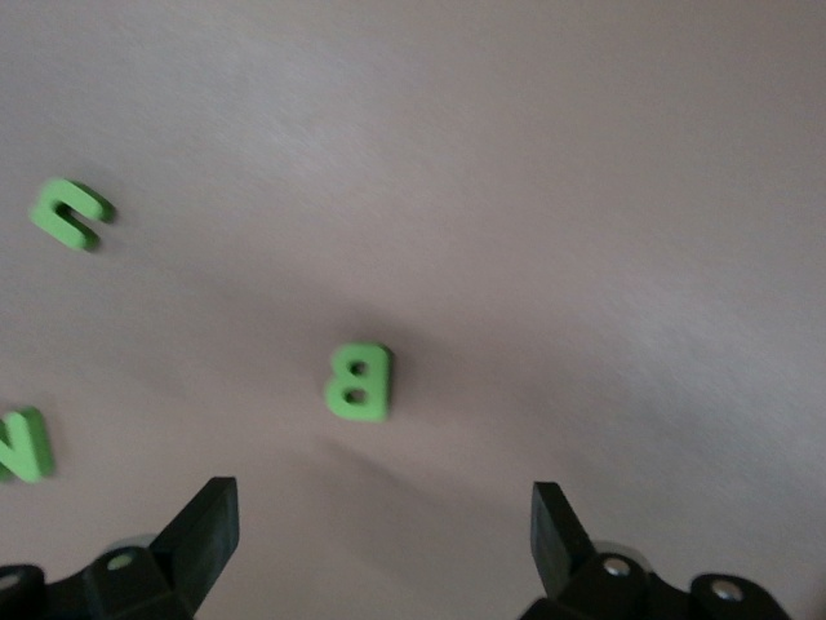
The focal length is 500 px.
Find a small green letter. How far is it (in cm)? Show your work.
Position in the image: (359, 384)
Edges: (356, 419), (360, 344)
Apparent size = √((360 − 356)² + (419 − 344)²) = 75 px
True size ≈ 3.1 cm
Depth = focal length × true size ÷ apparent size = 500 × 3.1 ÷ 75 = 20.7 cm
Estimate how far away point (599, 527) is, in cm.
21.9
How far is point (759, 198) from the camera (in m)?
0.196
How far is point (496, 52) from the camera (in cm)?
19.2
